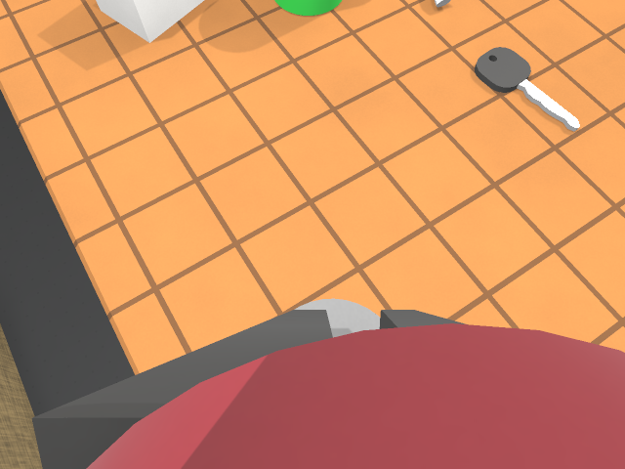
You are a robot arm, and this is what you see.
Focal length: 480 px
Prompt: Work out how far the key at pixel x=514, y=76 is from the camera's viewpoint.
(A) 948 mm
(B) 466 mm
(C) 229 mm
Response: (C)

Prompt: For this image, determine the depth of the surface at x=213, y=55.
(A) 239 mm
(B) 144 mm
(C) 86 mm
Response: (A)

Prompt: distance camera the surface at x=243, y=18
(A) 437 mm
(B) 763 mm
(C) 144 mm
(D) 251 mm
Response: (D)

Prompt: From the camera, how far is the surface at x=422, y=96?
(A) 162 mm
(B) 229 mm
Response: (B)

